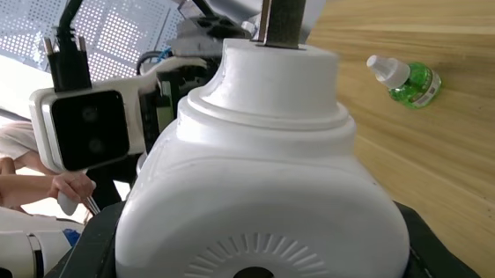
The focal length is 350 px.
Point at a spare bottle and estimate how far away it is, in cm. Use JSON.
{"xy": [402, 79], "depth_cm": 35.2}
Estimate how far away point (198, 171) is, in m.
0.06
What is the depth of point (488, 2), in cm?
33.0
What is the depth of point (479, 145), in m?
0.29
